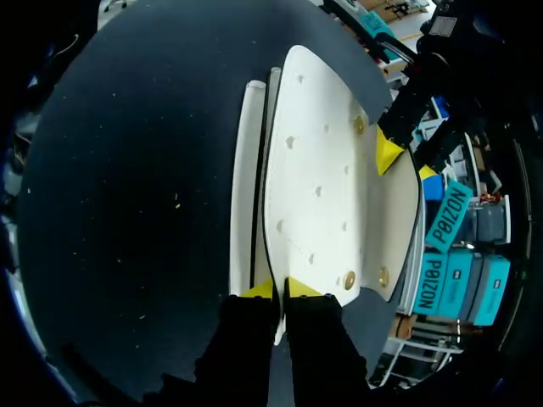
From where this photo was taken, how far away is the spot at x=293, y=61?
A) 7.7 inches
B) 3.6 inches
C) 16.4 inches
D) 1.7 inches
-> B
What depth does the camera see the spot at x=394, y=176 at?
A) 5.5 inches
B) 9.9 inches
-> A
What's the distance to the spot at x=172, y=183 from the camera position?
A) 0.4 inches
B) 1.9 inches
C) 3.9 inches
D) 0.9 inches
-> C
